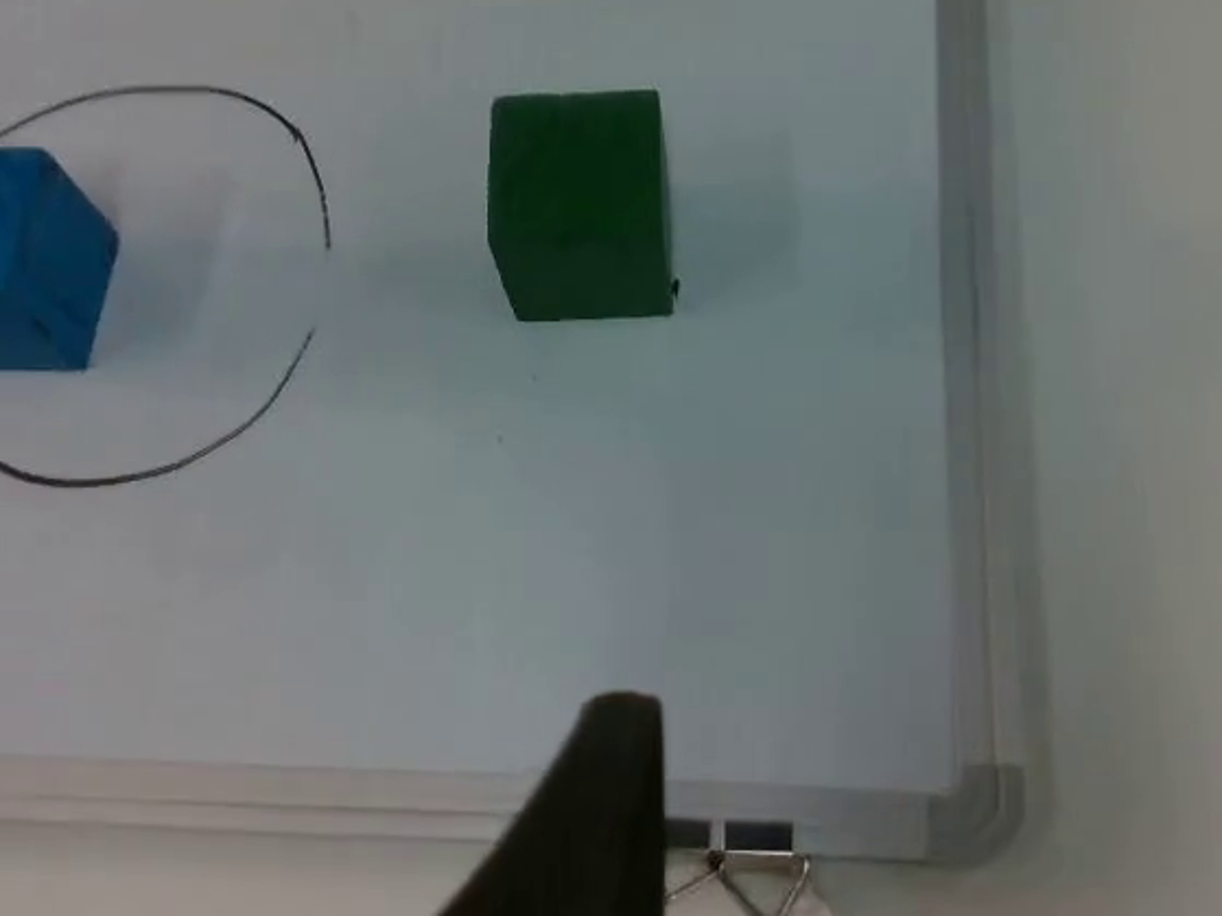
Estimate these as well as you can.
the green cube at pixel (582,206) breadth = 4.9cm
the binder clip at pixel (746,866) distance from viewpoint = 34.0cm
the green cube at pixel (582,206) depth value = 36.1cm
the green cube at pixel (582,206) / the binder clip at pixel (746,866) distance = 17.9cm
